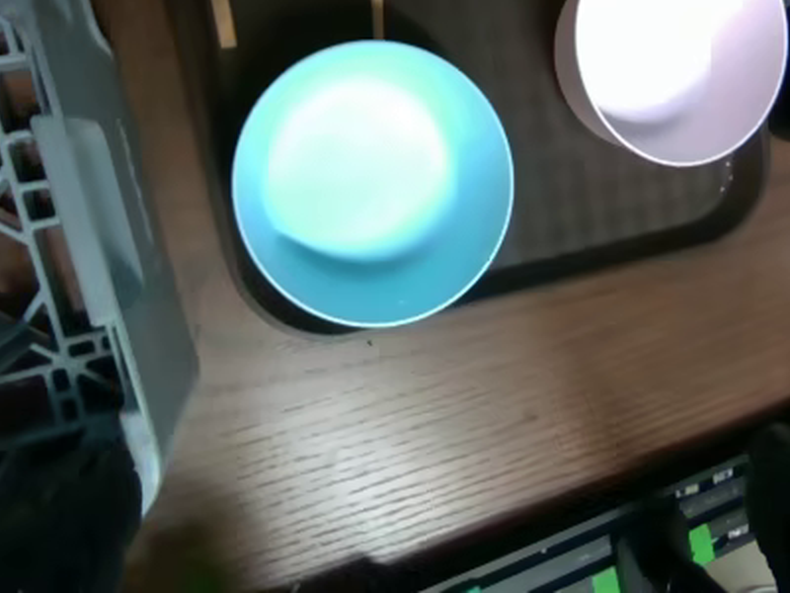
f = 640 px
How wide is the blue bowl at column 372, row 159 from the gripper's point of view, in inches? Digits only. 4.7
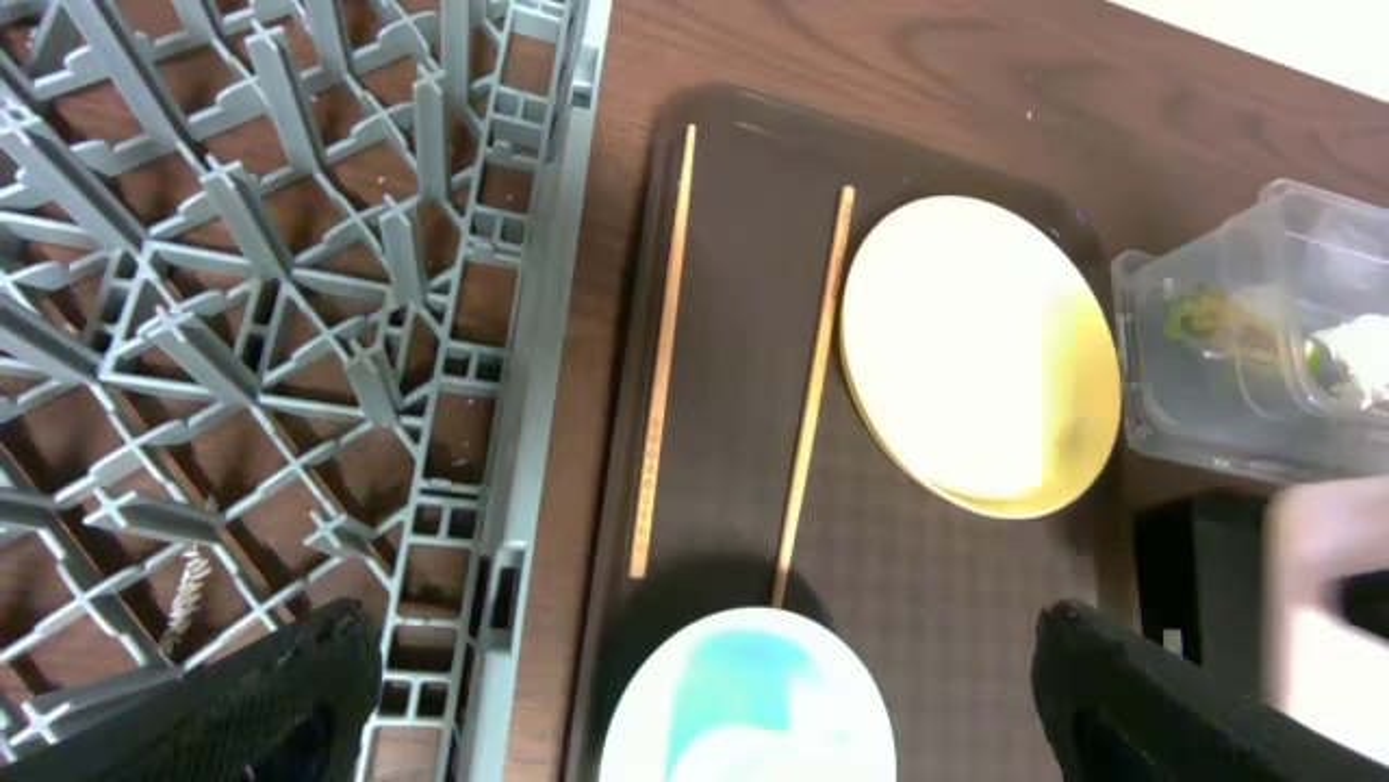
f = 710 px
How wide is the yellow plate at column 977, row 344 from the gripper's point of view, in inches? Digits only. 7.2
